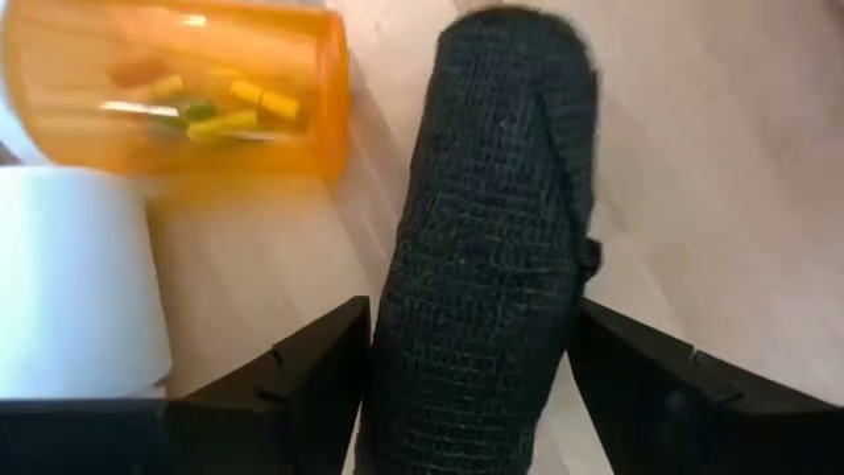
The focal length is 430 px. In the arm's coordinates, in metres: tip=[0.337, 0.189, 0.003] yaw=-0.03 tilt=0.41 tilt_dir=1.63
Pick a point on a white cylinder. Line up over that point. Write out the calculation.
White cylinder: pixel (73, 285)
Spot straight below the gripper: (465, 311)
Offset right in the image ≈ -0.084 m
Offset up in the image ≈ 0.007 m
Image right, in the arm's axes = (cos(yaw), sin(yaw)) = (cos(-0.03), sin(-0.03)) = (1.000, -0.030)
Image up, in the arm's axes = (-sin(yaw), cos(yaw)) = (0.030, 1.000)
Move = offset right × image right + offset up × image up = -0.084 × (1.000, -0.030) + 0.007 × (0.030, 1.000) = (-0.084, 0.010) m
New position = tip + move = (0.337, 0.189) + (-0.084, 0.010) = (0.253, 0.199) m
Length of the move = √((-0.084)² + 0.010²) = 0.085 m
Lined up already (within 0.02 m)? 0.085 ≥ 0.02, so no
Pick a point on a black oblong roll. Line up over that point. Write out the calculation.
Black oblong roll: pixel (482, 264)
Spot straight below the gripper: (465, 311)
Offset right in the image ≈ 0.001 m
Offset up in the image ≈ 0.012 m
Image right, in the arm's axes = (cos(yaw), sin(yaw)) = (cos(-0.03), sin(-0.03)) = (1.000, -0.030)
Image up, in the arm's axes = (-sin(yaw), cos(yaw)) = (0.030, 1.000)
Move = offset right × image right + offset up × image up = 0.001 × (1.000, -0.030) + 0.012 × (0.030, 1.000) = (0.001, 0.012) m
New position = tip + move = (0.337, 0.189) + (0.001, 0.012) = (0.338, 0.201) m
Length of the move = √(0.001² + 0.012²) = 0.012 m
Lined up already (within 0.02 m)? 0.012 < 0.02, so yes
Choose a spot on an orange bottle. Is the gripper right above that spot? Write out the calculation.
Orange bottle: pixel (173, 86)
Spot straight below the gripper: (465, 311)
Offset right in the image ≈ -0.067 m
Offset up in the image ≈ 0.051 m
Image right, in the arm's axes = (cos(yaw), sin(yaw)) = (cos(-0.03), sin(-0.03)) = (1.000, -0.030)
Image up, in the arm's axes = (-sin(yaw), cos(yaw)) = (0.030, 1.000)
Move = offset right × image right + offset up × image up = -0.067 × (1.000, -0.030) + 0.051 × (0.030, 1.000) = (-0.065, 0.053) m
New position = tip + move = (0.337, 0.189) + (-0.065, 0.053) = (0.272, 0.242) m
Length of the move = √((-0.065)² + 0.053²) = 0.084 m
Lined up (within 0.02 m)? 0.084 ≥ 0.02, so no
